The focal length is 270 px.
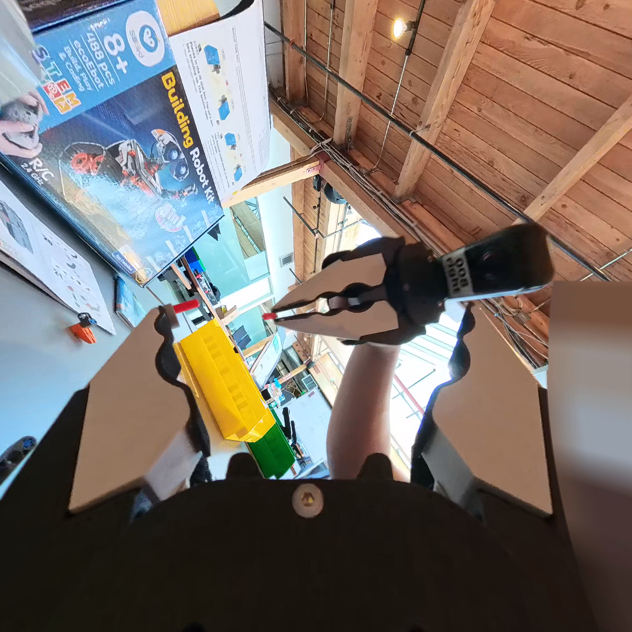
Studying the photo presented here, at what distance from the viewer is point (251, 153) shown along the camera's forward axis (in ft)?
2.027

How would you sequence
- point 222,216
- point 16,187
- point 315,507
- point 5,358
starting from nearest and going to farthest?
point 315,507
point 5,358
point 16,187
point 222,216

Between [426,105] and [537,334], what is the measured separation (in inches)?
91.24

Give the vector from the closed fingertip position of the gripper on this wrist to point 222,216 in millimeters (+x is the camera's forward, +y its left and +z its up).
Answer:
(406, 197, 195)

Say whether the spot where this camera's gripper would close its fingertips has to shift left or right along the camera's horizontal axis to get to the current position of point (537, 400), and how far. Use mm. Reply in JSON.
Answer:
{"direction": "right", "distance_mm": 62}

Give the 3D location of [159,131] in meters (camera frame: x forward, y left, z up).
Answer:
(0.360, 0.213, 0.250)

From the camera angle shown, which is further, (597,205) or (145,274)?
(597,205)

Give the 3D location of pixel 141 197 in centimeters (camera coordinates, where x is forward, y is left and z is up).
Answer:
(38.6, 25.4, 17.3)

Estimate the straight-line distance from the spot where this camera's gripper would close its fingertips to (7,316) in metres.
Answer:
0.216

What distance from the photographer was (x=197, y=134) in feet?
1.347

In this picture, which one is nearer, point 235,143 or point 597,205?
point 235,143

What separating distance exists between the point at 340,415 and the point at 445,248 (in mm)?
3063

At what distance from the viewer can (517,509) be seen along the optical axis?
5.2 cm

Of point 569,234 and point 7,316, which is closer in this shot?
point 7,316

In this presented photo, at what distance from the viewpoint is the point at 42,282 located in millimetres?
231

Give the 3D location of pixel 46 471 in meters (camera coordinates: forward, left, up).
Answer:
(0.059, 0.060, -0.034)

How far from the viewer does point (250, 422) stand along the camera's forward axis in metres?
0.571

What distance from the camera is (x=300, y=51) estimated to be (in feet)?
9.965

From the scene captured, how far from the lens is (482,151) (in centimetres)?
237.7

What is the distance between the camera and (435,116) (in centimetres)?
241.9

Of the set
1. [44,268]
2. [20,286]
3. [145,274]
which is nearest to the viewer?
[20,286]

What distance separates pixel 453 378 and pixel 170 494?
0.314 ft

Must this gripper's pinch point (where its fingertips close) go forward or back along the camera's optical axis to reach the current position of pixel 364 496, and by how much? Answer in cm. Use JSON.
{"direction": "back", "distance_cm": 10.2}

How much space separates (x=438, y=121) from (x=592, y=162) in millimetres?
1288

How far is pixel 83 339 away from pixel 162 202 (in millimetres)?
262

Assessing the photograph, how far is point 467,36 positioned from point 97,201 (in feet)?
9.353

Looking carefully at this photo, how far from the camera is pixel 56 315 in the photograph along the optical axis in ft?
0.782
